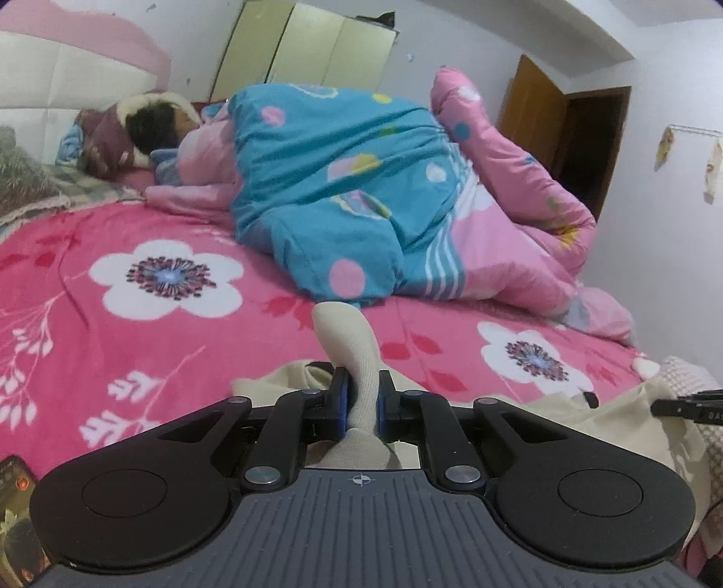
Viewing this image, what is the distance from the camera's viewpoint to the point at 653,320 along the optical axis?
136.6 centimetres

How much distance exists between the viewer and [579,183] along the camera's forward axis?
7.235 feet

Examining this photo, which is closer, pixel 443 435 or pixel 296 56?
pixel 443 435

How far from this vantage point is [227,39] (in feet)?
5.30

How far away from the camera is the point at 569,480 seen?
5.3cm

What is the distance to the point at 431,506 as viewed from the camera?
5.2cm

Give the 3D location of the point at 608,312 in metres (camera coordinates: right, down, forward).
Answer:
(0.766, 0.042, 0.853)

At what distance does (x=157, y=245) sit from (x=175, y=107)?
25.88 inches

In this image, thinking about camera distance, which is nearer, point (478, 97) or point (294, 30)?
point (478, 97)

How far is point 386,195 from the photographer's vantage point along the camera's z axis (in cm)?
72.4

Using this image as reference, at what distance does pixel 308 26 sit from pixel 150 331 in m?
2.26

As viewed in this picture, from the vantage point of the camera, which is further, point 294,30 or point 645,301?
point 294,30

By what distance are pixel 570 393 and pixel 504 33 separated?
9.558 ft

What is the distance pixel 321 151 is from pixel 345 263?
1.095 ft

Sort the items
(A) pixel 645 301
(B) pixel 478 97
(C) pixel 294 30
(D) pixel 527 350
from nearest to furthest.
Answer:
(D) pixel 527 350, (B) pixel 478 97, (A) pixel 645 301, (C) pixel 294 30

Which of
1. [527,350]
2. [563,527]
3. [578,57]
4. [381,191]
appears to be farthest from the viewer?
[578,57]

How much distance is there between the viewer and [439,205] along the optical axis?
72.3 cm

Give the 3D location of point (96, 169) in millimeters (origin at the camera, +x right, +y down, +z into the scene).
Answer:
(-732, -354, 664)

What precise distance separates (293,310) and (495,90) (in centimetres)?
269.7

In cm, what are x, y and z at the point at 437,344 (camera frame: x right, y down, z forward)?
(11.5, 7.2, 51.5)

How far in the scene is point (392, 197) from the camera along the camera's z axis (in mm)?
722

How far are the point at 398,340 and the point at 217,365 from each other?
0.27m

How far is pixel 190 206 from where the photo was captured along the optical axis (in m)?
0.68
